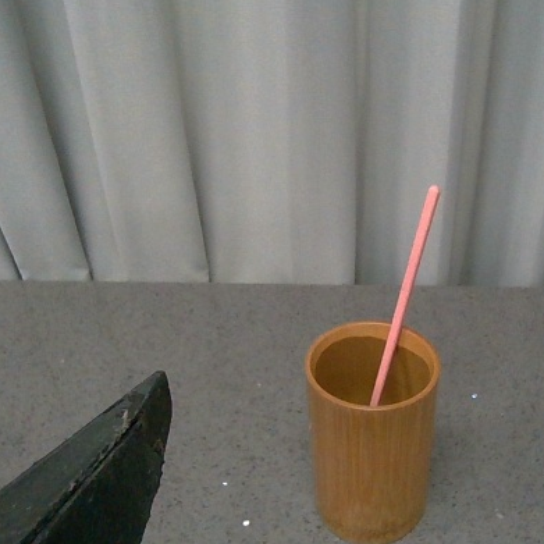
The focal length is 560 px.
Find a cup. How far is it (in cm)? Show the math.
Position in the image: (372, 451)
Endpoints: (312, 433), (433, 433)
Span in pixels = 433 - 312 = 121 px
True span ~ 7.4 cm
Depth = focal length * true span / span in pixels = 560 * 7.4 / 121 = 34.2 cm
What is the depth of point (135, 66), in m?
0.514
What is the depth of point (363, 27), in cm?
54.1
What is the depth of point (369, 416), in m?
0.310
